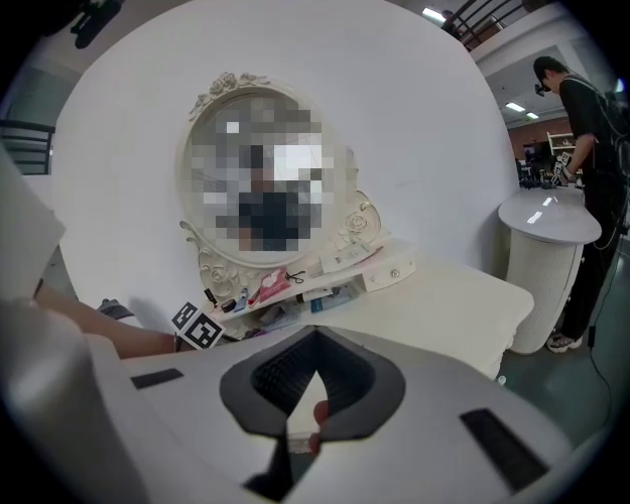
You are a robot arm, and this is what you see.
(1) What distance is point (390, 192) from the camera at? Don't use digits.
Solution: Four hundred eighty millimetres.
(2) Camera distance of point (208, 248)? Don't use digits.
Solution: Four hundred forty-six millimetres.
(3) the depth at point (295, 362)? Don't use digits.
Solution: Seventy-eight millimetres.
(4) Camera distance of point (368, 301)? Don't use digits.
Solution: Three hundred eighty millimetres.
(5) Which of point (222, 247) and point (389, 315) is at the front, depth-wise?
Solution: Point (389, 315).
